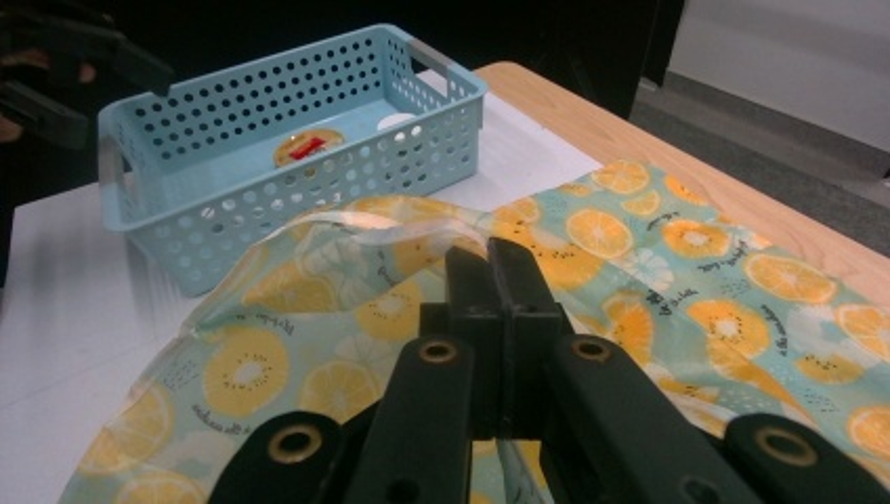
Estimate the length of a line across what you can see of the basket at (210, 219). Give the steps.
True size ≈ 28.2 cm
Edges: (103, 214), (482, 101)
Size in the image = √((482 − 103)² + (214 − 101)²) = 395 px
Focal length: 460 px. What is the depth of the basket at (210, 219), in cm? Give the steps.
Distance = focal length × true size / size in the image = 460 × 28.2 / 395 = 32.8 cm
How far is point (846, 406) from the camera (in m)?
0.244
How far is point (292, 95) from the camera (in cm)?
49.1
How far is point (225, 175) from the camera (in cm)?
46.0
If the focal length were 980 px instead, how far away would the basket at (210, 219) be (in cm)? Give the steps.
Distance = focal length × true size / size in the image = 980 × 28.2 / 395 = 70.0 cm
